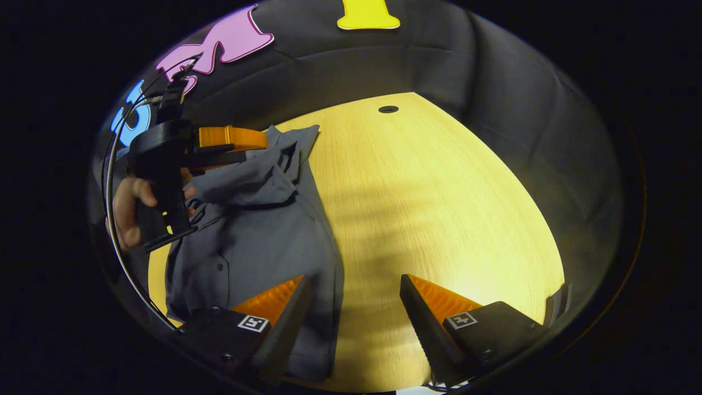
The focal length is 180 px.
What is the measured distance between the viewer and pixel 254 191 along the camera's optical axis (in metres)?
0.26

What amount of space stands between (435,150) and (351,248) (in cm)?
25.1

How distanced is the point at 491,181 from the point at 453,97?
42.6 centimetres

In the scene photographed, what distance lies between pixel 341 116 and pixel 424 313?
0.52 meters

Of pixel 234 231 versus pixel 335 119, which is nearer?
pixel 234 231

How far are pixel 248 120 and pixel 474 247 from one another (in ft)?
2.29

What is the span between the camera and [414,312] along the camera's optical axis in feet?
0.30

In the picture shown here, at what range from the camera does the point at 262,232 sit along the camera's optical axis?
266 mm

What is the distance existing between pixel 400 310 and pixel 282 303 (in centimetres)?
13.9

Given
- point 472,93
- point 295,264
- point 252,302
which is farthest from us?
point 472,93

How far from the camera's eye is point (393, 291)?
0.581 feet

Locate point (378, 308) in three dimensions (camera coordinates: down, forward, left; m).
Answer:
(0.145, 0.167, -0.032)

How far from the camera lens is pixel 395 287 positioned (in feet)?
0.59

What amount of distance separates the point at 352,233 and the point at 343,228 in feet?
0.05

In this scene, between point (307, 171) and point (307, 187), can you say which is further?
point (307, 171)

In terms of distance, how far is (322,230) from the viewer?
0.751 ft

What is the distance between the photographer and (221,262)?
23.5cm

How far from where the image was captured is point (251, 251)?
24.7cm

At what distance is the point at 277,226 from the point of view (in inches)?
10.47

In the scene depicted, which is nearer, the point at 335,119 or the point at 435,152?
the point at 435,152

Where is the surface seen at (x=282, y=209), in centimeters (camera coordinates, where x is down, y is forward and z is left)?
(2.2, 28.5, 11.5)

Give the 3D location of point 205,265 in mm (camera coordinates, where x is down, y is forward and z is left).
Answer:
(145, 234, 279)

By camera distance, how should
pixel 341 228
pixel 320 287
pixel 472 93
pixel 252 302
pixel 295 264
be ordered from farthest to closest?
pixel 472 93
pixel 341 228
pixel 295 264
pixel 320 287
pixel 252 302
